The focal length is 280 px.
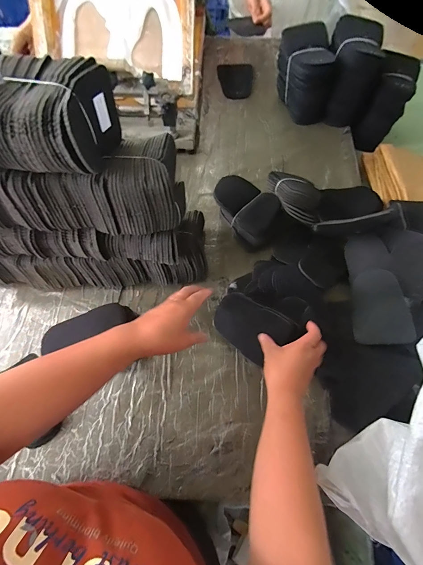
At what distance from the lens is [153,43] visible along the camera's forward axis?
644 mm

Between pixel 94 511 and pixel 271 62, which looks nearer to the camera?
pixel 94 511

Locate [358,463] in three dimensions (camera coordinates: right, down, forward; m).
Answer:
(0.225, 0.276, 0.429)

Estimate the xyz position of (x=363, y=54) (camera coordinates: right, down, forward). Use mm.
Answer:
(346, -516, 636)

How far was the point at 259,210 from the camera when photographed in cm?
59.0

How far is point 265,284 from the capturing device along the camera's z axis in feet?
1.80

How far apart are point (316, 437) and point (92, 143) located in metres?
0.57

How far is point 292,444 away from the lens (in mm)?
350

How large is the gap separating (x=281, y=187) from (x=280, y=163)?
0.543 ft

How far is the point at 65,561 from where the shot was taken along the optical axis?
20.9cm

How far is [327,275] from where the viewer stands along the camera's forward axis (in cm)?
56.3

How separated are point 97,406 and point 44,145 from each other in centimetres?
42.1

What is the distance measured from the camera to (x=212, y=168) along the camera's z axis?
0.70m

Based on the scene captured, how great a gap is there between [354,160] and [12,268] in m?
0.80

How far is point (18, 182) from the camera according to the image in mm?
359

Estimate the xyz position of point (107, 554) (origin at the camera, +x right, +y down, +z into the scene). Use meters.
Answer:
(-0.082, 0.212, 0.219)

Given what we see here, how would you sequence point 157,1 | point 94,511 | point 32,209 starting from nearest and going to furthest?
point 94,511, point 32,209, point 157,1

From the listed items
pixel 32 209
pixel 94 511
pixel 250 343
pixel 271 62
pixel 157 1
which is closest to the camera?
pixel 94 511

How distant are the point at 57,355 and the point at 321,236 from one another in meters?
0.52

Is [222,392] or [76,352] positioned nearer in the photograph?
[76,352]

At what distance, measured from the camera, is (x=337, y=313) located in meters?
0.55

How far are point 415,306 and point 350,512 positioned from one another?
0.35 meters

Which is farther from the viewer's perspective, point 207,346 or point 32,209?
point 207,346
